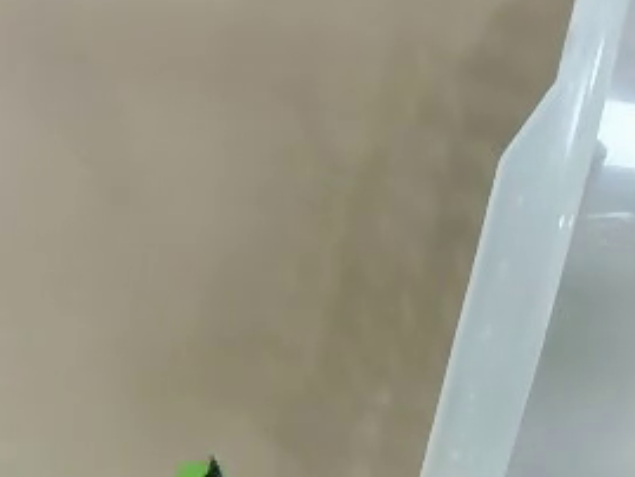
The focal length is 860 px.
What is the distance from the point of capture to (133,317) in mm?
204

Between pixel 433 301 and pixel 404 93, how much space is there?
4.9 centimetres

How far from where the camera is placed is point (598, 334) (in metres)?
0.200

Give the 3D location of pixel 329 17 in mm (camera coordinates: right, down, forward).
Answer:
(2, -49, 185)

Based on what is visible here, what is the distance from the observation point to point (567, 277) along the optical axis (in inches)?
7.71

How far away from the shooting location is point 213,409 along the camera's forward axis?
0.209m

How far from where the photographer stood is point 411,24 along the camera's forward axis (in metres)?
0.184

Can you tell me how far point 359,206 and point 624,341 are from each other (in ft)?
0.240

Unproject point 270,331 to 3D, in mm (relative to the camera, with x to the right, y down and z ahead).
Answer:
(-11, 22, 203)

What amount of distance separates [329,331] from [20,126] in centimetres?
8.8

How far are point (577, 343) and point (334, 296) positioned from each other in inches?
2.37

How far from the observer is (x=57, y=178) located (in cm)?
19.6

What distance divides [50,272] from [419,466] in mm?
103

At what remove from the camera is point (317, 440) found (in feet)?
0.689

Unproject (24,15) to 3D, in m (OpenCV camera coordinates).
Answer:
(-0.069, -0.051, 0.187)

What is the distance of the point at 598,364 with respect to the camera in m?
0.202

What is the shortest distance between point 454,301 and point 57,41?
0.111 metres

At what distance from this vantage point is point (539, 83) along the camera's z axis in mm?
186
